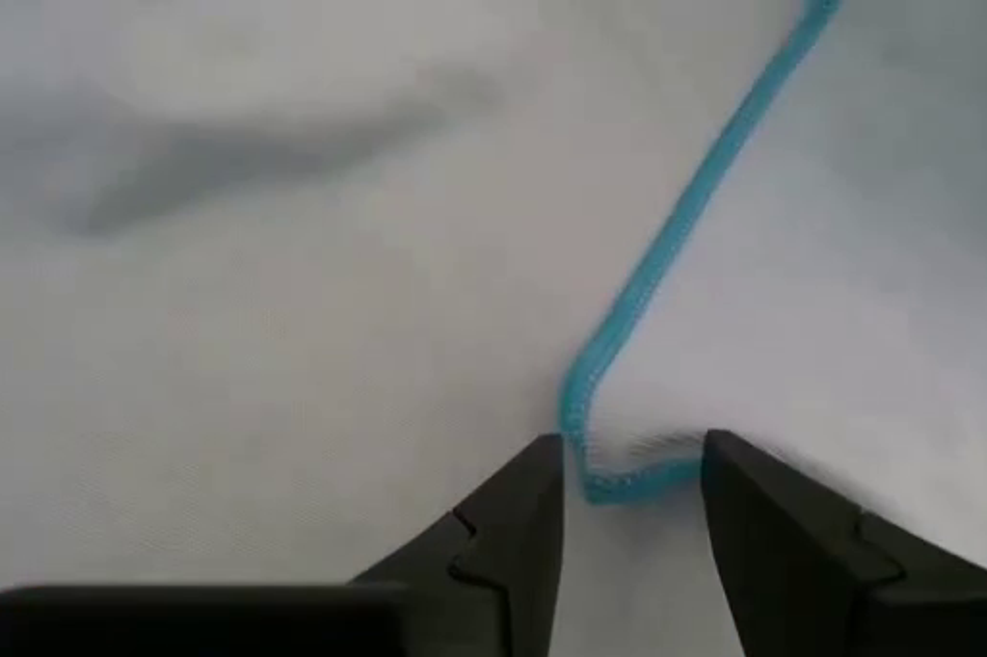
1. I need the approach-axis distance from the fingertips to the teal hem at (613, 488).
approx. 0.020 m
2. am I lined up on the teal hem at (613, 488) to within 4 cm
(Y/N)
Y
